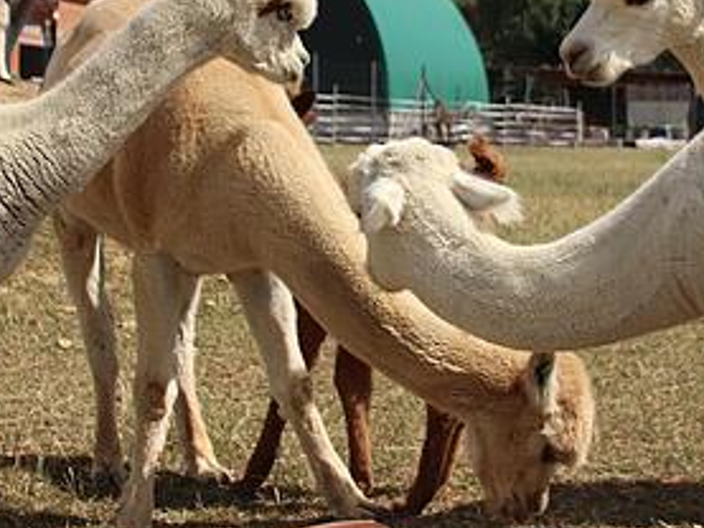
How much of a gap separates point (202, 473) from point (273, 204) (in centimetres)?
210

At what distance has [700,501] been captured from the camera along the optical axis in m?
6.85

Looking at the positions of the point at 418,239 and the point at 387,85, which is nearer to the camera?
the point at 418,239

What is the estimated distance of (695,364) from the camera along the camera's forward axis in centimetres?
1014

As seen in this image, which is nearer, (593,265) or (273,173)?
(593,265)

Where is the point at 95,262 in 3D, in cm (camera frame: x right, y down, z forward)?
(-132, -1, 732)

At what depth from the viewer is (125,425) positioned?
310 inches

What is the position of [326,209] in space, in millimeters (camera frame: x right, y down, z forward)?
(-101, -223, 5711)

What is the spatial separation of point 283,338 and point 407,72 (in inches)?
1477

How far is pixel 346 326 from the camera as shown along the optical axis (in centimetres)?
560

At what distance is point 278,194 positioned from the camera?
224 inches

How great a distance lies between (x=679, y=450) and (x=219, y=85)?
3.51m

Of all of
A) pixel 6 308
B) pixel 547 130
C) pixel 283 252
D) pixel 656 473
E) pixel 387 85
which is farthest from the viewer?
pixel 547 130

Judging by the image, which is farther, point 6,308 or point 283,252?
point 6,308

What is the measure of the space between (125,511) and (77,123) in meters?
1.72

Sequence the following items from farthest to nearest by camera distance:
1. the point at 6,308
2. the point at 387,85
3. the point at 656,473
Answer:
1. the point at 387,85
2. the point at 6,308
3. the point at 656,473

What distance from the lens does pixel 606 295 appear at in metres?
4.33

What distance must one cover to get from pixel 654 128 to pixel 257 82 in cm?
5174

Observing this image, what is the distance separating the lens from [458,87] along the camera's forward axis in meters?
47.1

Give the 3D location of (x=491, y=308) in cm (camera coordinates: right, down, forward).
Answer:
(45, 14, 445)

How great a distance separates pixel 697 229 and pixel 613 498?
3046mm

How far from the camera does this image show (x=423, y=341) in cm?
551

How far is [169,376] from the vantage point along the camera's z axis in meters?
5.99
